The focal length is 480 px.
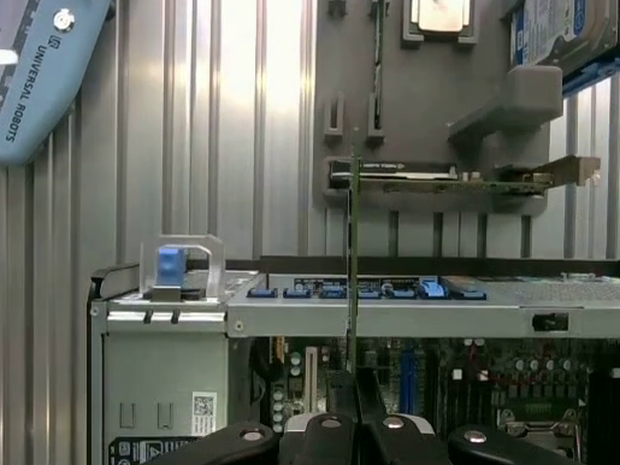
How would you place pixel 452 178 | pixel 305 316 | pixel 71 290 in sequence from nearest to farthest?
pixel 305 316
pixel 452 178
pixel 71 290

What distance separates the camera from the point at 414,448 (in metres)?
0.093

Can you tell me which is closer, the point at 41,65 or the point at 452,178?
the point at 452,178

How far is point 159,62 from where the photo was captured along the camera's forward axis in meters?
0.416

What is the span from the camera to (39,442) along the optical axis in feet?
1.380

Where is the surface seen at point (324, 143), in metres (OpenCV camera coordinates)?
(0.013, -0.076, 0.408)

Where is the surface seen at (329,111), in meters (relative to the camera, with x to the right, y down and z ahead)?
(0.016, -0.100, 0.394)

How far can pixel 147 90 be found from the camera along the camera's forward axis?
1.367 feet

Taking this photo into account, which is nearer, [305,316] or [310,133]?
[305,316]

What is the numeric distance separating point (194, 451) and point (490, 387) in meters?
0.362

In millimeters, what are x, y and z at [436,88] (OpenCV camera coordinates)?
(110, -125, 407)

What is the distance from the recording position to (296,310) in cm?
24.9

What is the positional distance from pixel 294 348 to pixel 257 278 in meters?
0.075

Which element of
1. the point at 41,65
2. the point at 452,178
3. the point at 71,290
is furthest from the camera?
the point at 71,290

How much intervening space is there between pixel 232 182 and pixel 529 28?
271 mm

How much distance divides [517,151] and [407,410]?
0.243 meters

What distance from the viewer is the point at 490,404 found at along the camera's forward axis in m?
0.396

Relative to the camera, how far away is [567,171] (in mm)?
307

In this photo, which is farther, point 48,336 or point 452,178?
point 48,336

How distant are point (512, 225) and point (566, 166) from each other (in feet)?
0.375

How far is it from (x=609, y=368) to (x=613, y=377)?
0.015m

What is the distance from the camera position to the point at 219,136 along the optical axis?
41.7 cm

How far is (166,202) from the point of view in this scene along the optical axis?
1.369ft
